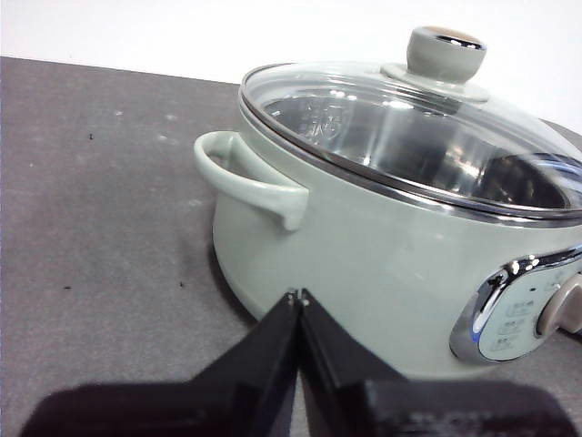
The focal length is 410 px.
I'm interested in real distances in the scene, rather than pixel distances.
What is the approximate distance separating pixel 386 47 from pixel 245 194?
727 millimetres

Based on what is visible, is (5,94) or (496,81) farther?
(496,81)

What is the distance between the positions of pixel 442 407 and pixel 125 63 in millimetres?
768

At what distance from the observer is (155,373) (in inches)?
9.31

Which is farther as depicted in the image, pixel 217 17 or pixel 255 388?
pixel 217 17

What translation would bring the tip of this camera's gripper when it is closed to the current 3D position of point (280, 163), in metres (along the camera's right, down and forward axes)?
(-0.008, -0.053, 0.061)

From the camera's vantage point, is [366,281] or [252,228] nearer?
[366,281]

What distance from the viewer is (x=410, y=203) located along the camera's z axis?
17.3cm

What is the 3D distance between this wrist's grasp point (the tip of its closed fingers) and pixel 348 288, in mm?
68

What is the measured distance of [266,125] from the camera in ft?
0.656

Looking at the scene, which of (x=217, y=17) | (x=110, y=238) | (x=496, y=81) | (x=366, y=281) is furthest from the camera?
(x=496, y=81)

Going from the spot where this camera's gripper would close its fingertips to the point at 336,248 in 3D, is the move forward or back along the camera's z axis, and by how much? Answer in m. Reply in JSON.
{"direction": "forward", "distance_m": 0.057}

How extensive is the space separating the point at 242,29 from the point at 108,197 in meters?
0.473

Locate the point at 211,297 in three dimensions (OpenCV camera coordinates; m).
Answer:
(-0.061, 0.056, 0.294)

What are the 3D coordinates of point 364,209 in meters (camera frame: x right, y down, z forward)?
(0.029, -0.004, 0.177)

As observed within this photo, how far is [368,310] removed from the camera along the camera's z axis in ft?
0.652

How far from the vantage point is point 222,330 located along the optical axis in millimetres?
271

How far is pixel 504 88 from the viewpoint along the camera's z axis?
90.8 centimetres

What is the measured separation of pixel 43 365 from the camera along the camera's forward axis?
22.7cm

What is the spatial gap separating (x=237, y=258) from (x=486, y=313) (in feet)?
0.430

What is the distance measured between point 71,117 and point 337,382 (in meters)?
0.521

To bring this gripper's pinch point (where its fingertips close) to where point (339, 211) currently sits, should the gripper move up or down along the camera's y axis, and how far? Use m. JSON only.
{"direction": "up", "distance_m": 0.030}

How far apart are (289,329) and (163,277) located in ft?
0.715

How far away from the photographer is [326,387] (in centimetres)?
8.1

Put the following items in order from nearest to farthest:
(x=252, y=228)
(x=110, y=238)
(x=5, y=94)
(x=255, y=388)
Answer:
(x=255, y=388)
(x=252, y=228)
(x=110, y=238)
(x=5, y=94)

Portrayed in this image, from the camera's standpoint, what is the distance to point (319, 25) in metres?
0.750

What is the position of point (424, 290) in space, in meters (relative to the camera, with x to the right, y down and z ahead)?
(0.058, 0.033, 0.190)
